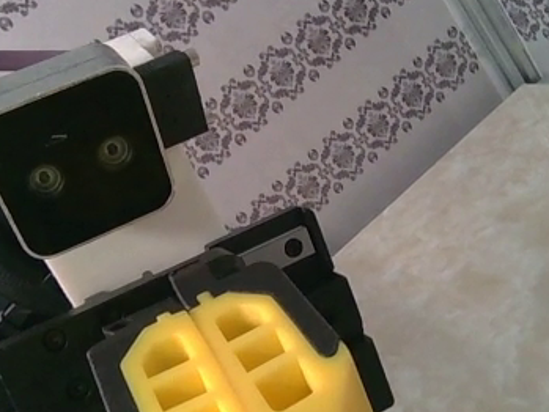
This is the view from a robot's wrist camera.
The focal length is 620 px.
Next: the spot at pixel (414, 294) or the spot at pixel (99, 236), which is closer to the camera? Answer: Pretty sure it's the spot at pixel (99, 236).
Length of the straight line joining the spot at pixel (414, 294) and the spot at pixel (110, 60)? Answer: The distance is about 51.0 cm.
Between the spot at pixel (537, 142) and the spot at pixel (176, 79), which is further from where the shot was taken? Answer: That would be the spot at pixel (537, 142).
